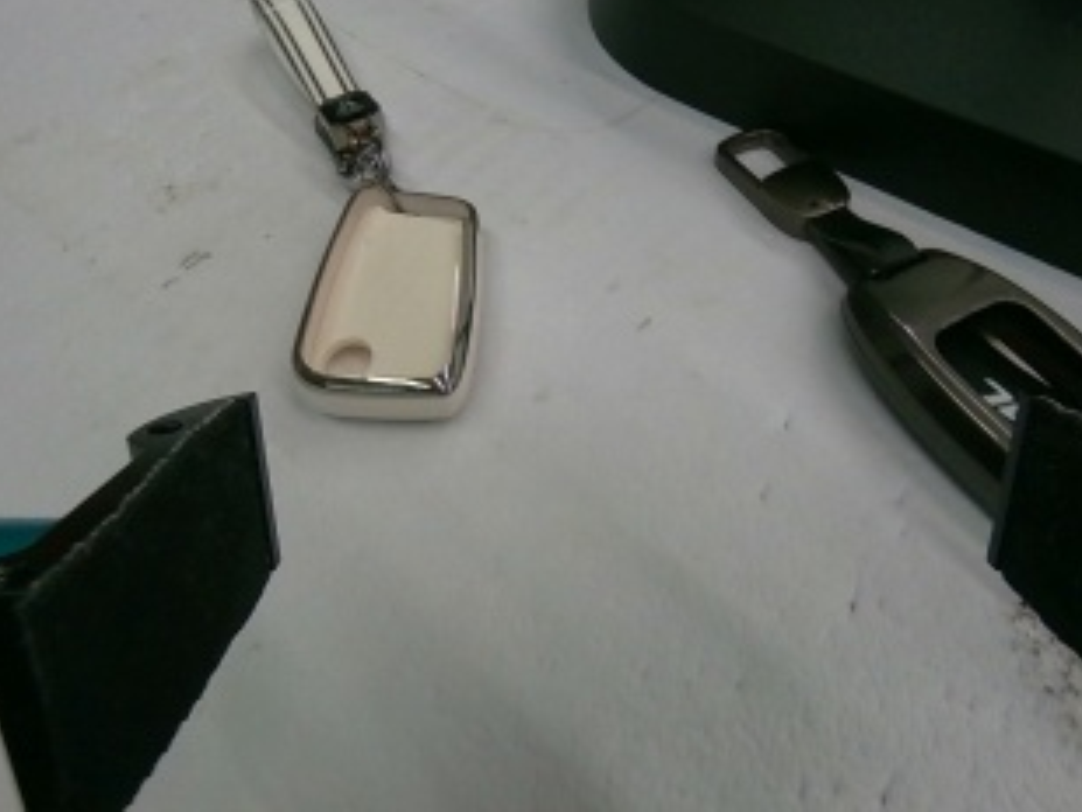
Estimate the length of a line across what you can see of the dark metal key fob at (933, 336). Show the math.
Actual size ≈ 3.7 cm
Edge pixels: (881, 389), (997, 273)
Size in the image = √((997 - 881)² + (389 - 273)²) = 164 px
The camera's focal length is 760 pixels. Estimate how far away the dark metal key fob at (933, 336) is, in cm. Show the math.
Depth = focal length × actual size / size in the image = 760 × 3.7 / 164 = 17.1 cm
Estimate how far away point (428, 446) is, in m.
0.17
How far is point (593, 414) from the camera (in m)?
0.18
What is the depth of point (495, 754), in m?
0.13
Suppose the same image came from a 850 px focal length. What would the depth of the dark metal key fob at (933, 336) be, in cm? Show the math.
Depth = focal length × actual size / size in the image = 850 × 3.7 / 164 = 19.2 cm
